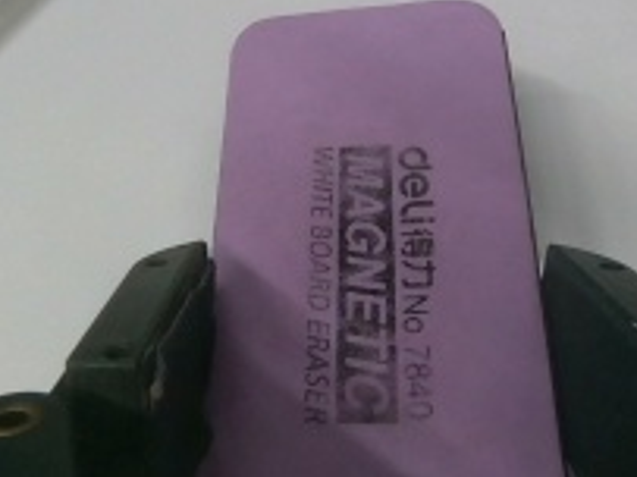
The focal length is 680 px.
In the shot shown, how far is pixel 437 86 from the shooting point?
4.04 inches

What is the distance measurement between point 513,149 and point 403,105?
17 mm

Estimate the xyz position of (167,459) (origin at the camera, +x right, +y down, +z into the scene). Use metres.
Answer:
(-0.016, 0.024, 0.072)

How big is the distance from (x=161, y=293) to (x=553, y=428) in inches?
1.92

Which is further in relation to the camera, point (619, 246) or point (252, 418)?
point (619, 246)

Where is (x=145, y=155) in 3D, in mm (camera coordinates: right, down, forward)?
(-44, -21, 173)

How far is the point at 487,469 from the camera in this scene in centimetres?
7.7

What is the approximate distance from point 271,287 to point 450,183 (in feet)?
0.09

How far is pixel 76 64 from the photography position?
0.20m

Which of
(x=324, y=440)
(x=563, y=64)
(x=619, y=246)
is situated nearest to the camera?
(x=324, y=440)

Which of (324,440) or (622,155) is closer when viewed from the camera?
(324,440)

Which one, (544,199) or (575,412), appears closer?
(575,412)

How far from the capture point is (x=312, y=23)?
0.11 metres

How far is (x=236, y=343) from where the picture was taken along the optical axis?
88mm

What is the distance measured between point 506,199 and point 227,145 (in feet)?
0.14

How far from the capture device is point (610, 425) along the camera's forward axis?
7.5 cm

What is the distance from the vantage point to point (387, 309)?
0.286 feet

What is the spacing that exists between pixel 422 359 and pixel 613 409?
0.02 m

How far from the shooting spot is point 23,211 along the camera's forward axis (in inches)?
6.90

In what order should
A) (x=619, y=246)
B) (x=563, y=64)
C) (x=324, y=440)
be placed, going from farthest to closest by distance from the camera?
(x=563, y=64), (x=619, y=246), (x=324, y=440)

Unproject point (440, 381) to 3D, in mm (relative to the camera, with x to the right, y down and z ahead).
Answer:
(15, 17, 83)

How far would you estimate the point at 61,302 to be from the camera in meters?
0.16
